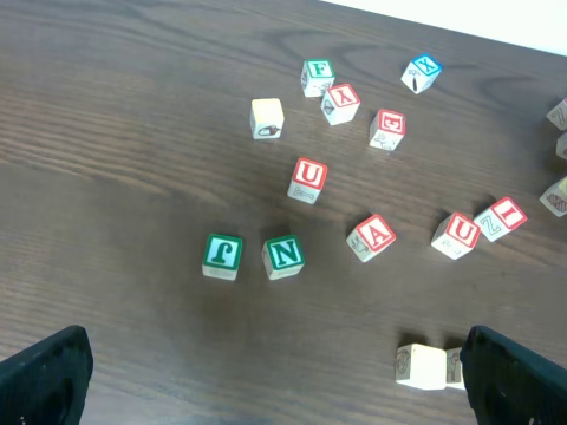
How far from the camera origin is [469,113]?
0.489 m

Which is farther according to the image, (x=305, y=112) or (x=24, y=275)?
(x=305, y=112)

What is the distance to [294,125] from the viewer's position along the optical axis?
436 mm

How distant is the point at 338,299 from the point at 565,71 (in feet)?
1.628

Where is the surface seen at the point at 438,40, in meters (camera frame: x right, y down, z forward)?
(0.218, -0.242, 0.542)

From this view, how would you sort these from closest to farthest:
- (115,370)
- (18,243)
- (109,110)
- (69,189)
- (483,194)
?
(115,370) → (18,243) → (69,189) → (109,110) → (483,194)

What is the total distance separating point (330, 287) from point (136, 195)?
20.6cm

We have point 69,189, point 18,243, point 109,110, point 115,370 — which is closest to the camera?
point 115,370

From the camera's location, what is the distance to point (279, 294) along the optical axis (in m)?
0.350

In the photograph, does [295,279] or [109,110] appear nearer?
[295,279]

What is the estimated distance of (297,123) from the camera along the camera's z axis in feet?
1.440

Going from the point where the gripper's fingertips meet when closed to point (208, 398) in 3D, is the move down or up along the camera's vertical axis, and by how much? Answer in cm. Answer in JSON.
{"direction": "down", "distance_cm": 11.5}

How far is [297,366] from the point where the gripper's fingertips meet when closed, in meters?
0.250

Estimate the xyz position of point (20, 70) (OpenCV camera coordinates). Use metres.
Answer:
(-0.291, -0.157, 0.413)

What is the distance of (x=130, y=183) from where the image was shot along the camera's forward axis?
37.4 centimetres

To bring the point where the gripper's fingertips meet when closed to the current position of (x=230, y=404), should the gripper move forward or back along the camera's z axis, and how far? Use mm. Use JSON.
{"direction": "forward", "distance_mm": 210}

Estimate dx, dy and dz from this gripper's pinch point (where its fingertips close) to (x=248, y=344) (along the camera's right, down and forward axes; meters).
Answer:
(-0.027, 0.079, 0.232)

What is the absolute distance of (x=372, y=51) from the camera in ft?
1.677

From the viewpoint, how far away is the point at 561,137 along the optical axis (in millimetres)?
484

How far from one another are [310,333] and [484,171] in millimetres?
285

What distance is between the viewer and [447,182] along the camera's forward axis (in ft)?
1.430

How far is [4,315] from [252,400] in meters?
0.215

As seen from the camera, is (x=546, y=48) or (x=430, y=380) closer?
(x=430, y=380)

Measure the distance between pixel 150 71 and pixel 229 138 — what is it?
0.424 ft

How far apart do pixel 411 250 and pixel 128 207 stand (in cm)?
28.3

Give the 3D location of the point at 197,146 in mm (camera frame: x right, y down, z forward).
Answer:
(-91, -69, 405)

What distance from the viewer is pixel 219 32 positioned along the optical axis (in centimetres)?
48.3
